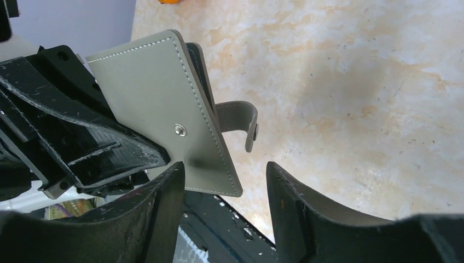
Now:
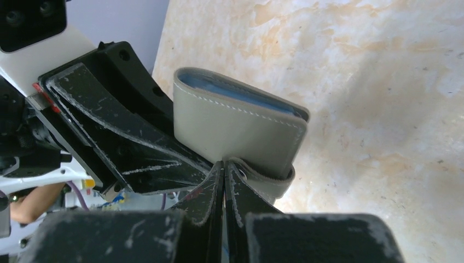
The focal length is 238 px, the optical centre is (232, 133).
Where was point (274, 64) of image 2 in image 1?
[231, 72]
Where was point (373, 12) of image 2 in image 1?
[292, 27]
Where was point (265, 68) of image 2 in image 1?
[224, 77]
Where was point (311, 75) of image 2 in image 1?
[259, 75]
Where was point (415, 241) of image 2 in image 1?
[346, 172]
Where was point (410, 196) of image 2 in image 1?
[337, 142]
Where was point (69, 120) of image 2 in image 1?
moved
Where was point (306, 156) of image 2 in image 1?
[266, 136]
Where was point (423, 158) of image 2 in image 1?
[339, 114]
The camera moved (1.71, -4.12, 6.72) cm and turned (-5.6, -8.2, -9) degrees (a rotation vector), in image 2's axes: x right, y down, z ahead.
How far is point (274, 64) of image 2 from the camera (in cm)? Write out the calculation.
Same point in image 1: (231, 72)
Lens distortion: small
Corrected for the turn = (231, 72) rotated by (5.6, 8.2, 9) degrees = (278, 49)
Disparity in y = 49 - 64 = -15 px
Pixels from centre = 49 - 133 = -84 px
Depth = (focal length * move down - pixels from centre * move ahead) / disparity = (238 * (-4.12) - (-84) * 6.72) / (-15) = (-980.56 - (-564.48)) / (-15) = -416.08 / (-15) = 27.7 cm
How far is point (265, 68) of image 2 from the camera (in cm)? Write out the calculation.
Same point in image 1: (224, 77)
Lens distortion: small
Corrected for the turn = (224, 77) rotated by (5.6, 8.2, 9) degrees = (269, 53)
Disparity in y = 53 - 68 = -15 px
Pixels from centre = 53 - 133 = -80 px
Depth = (focal length * move down - pixels from centre * move ahead) / disparity = (238 * (-4.12) - (-80) * 6.72) / (-15) = (-980.56 - (-537.6)) / (-15) = -442.96 / (-15) = 29.5 cm
